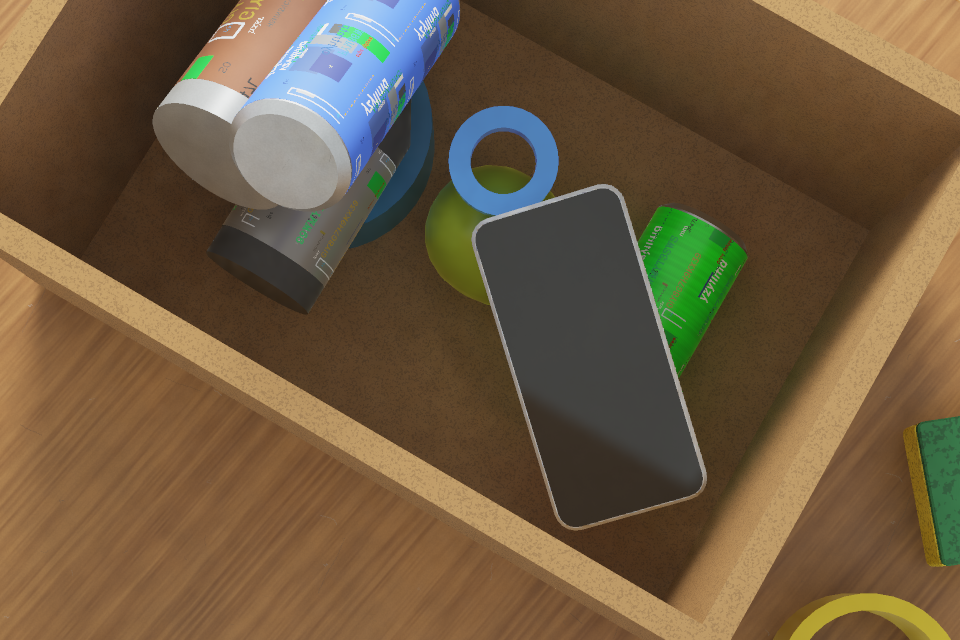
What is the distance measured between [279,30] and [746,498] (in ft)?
0.971

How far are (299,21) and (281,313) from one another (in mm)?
199

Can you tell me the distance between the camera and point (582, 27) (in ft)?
2.979

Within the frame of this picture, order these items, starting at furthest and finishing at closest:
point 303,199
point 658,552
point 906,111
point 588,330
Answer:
point 658,552
point 588,330
point 906,111
point 303,199

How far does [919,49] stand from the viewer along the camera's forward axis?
3.207 ft

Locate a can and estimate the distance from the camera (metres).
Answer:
(337,97), 0.708 metres

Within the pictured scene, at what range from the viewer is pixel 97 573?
0.937 metres

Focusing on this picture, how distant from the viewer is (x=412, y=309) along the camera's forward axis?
37.56 inches

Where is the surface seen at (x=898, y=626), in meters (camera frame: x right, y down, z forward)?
(0.215, 0.158, 0.928)

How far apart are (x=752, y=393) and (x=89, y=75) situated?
0.375 meters

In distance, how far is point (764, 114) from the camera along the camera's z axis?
879 millimetres

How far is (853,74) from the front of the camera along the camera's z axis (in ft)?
2.520

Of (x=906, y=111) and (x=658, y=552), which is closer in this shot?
(x=906, y=111)

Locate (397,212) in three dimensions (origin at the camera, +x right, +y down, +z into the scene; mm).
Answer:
(-43, -56, 936)

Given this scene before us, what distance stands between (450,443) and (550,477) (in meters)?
0.091

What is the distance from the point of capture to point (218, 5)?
94.6cm

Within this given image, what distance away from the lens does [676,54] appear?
2.848 feet

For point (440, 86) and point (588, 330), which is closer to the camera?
point (588, 330)
